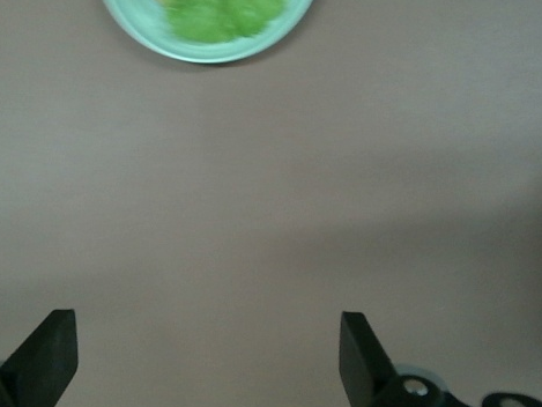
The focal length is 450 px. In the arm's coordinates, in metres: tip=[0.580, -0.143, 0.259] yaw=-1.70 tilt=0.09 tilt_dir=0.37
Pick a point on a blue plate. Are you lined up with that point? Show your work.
Blue plate: pixel (135, 10)
Where the gripper would land: (237, 232)
Offset right in the image ≈ -0.087 m
Offset up in the image ≈ 0.202 m
Image right, in the arm's axes = (cos(yaw), sin(yaw)) = (cos(-1.70), sin(-1.70)) = (-0.129, -0.992)
Image up, in the arm's axes = (-sin(yaw), cos(yaw)) = (0.992, -0.129)
Move = offset right × image right + offset up × image up = -0.087 × (-0.129, -0.992) + 0.202 × (0.992, -0.129) = (0.212, 0.060) m
New position = tip + move = (0.580, -0.143) + (0.212, 0.060) = (0.792, -0.083) m
Distance to move = √(0.212² + 0.060²) = 0.220 m
Lined up (within 0.02 m)? 0.220 ≥ 0.02, so no
